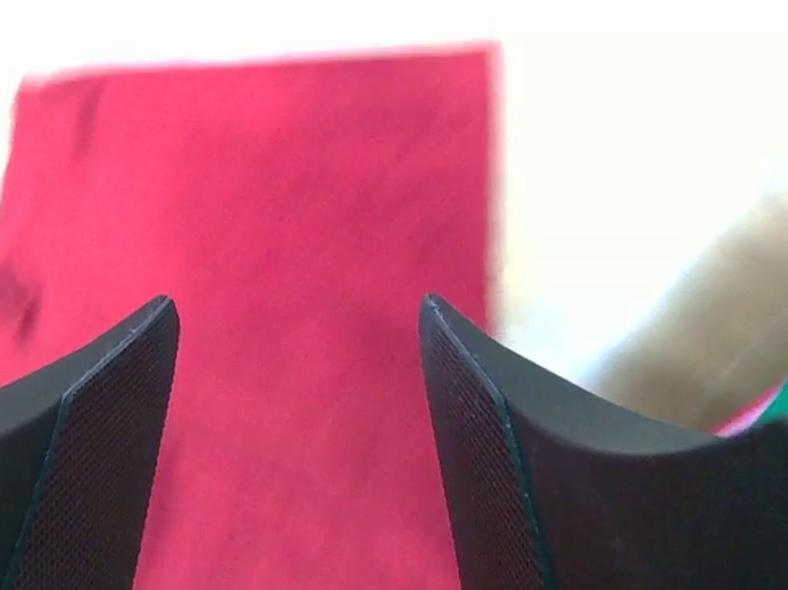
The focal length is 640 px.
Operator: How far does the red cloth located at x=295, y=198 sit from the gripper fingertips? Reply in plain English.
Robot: Straight-line range from the fingertips to the red cloth located at x=295, y=198: 8.5 cm.
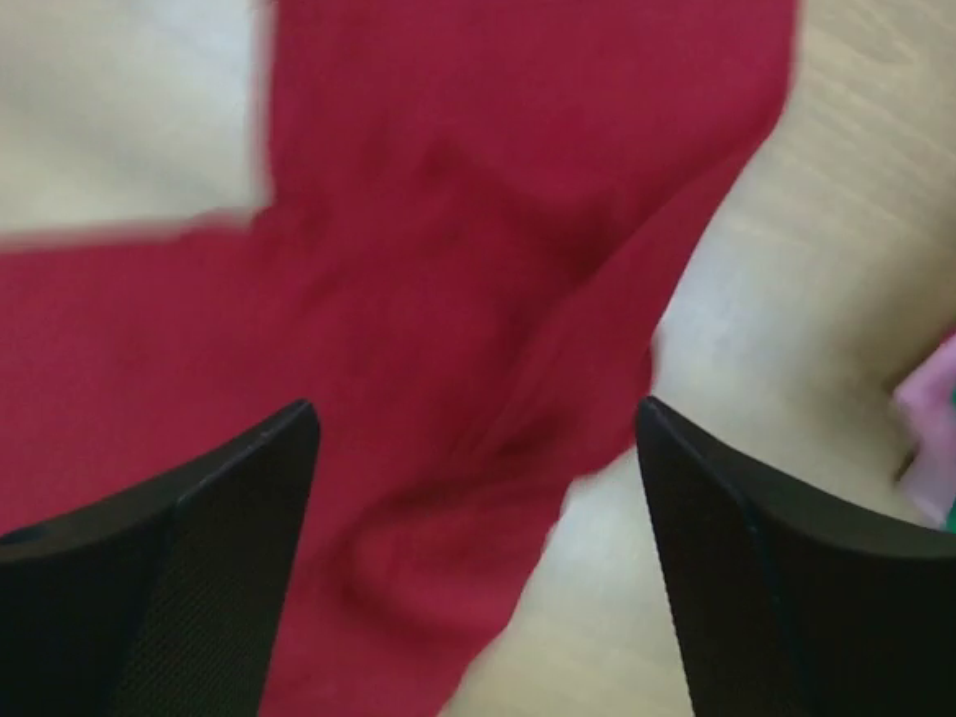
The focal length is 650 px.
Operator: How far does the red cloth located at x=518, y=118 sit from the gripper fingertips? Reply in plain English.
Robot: Straight-line range from the fingertips to the red cloth located at x=518, y=118: 12.2 cm.
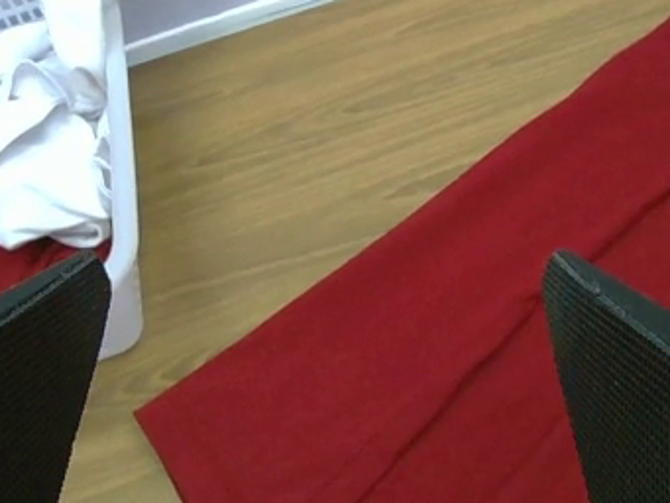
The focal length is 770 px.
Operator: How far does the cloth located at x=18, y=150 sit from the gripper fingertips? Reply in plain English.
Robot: Straight-line range from the fingertips to the cloth located at x=18, y=150: 41.2 cm.
